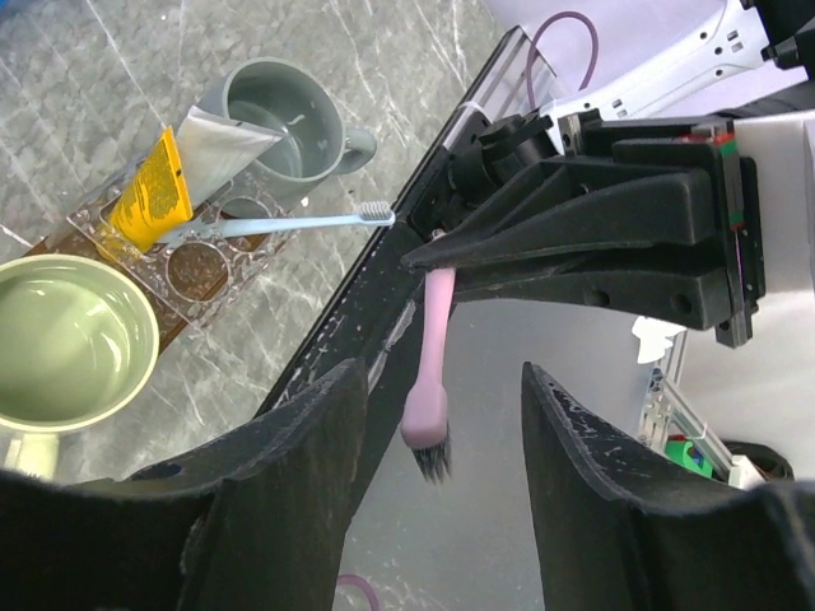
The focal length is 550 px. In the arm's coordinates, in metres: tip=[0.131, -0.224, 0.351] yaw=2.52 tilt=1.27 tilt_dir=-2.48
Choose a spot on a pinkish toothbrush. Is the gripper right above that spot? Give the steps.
Pinkish toothbrush: at (424, 423)
Where the gripper would land: (142, 424)
Error right in the image ≈ -0.017 m, after correcting for the viewing angle (in raw pixels, the point is right of the landing spot)
Error up in the image ≈ -0.016 m
Image right, in the arm's axes = (cos(yaw), sin(yaw)) = (cos(2.52), sin(2.52)) = (-0.813, 0.582)
Image up, in the arm's axes = (-sin(yaw), cos(yaw)) = (-0.582, -0.813)
Move = error right × image right + error up × image up = -0.017 × (-0.813, 0.582) + (-0.016) × (-0.582, -0.813) = (0.023, 0.003) m
New position = tip + move = (0.131, -0.224) + (0.023, 0.003) = (0.154, -0.221) m
Length of the move = √(0.023² + 0.003²) = 0.023 m
Lined up (within 0.02 m)? 0.023 ≥ 0.02, so no
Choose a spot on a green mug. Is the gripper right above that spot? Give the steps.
Green mug: at (45, 334)
Where the gripper would land: (142, 424)
Error right in the image ≈ -0.070 m
Error up in the image ≈ 0.050 m
Image right, in the arm's axes = (cos(yaw), sin(yaw)) = (cos(2.52), sin(2.52)) = (-0.813, 0.582)
Image up, in the arm's axes = (-sin(yaw), cos(yaw)) = (-0.582, -0.813)
Move = error right × image right + error up × image up = -0.070 × (-0.813, 0.582) + 0.050 × (-0.582, -0.813) = (0.028, -0.081) m
New position = tip + move = (0.131, -0.224) + (0.028, -0.081) = (0.159, -0.305) m
Length of the move = √(0.028² + (-0.081)²) = 0.086 m
Lined up (within 0.02 m)? 0.086 ≥ 0.02, so no
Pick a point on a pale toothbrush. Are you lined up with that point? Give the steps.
Pale toothbrush: at (375, 215)
Where the gripper would land: (142, 424)
Error right in the image ≈ 0.074 m
Error up in the image ≈ 0.125 m
Image right, in the arm's axes = (cos(yaw), sin(yaw)) = (cos(2.52), sin(2.52)) = (-0.813, 0.582)
Image up, in the arm's axes = (-sin(yaw), cos(yaw)) = (-0.582, -0.813)
Move = error right × image right + error up × image up = 0.074 × (-0.813, 0.582) + 0.125 × (-0.582, -0.813) = (-0.133, -0.059) m
New position = tip + move = (0.131, -0.224) + (-0.133, -0.059) = (-0.002, -0.283) m
Length of the move = √((-0.133)² + (-0.059)²) = 0.145 m
Lined up (within 0.02 m)? 0.145 ≥ 0.02, so no
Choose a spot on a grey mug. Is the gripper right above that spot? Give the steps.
Grey mug: at (270, 96)
Where the gripper would land: (142, 424)
Error right in the image ≈ 0.035 m
Error up in the image ≈ 0.251 m
Image right, in the arm's axes = (cos(yaw), sin(yaw)) = (cos(2.52), sin(2.52)) = (-0.813, 0.582)
Image up, in the arm's axes = (-sin(yaw), cos(yaw)) = (-0.582, -0.813)
Move = error right × image right + error up × image up = 0.035 × (-0.813, 0.582) + 0.251 × (-0.582, -0.813) = (-0.175, -0.184) m
New position = tip + move = (0.131, -0.224) + (-0.175, -0.184) = (-0.044, -0.408) m
Length of the move = √((-0.175)² + (-0.184)²) = 0.254 m
Lined up (within 0.02 m)? 0.254 ≥ 0.02, so no
